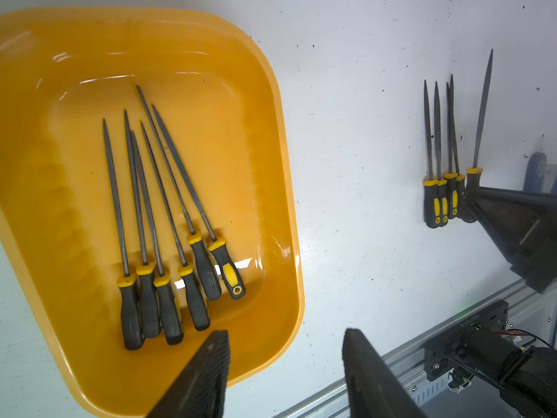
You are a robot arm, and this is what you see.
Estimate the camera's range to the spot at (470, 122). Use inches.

13.0 in

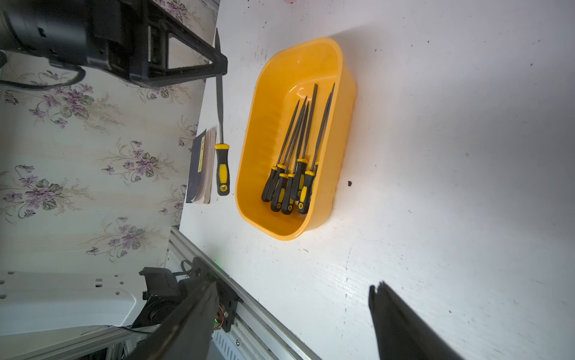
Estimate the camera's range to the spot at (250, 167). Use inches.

13.4 in

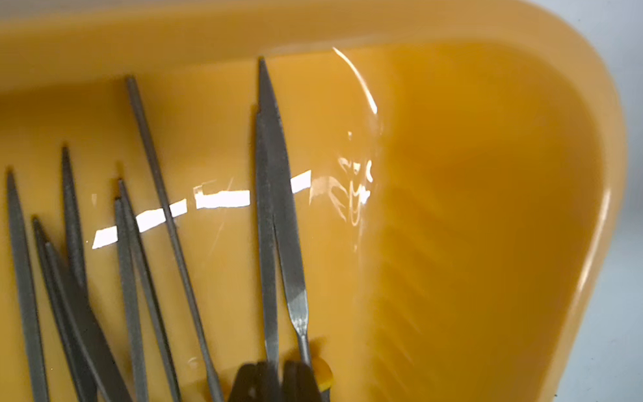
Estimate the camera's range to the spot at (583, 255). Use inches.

3.8 in

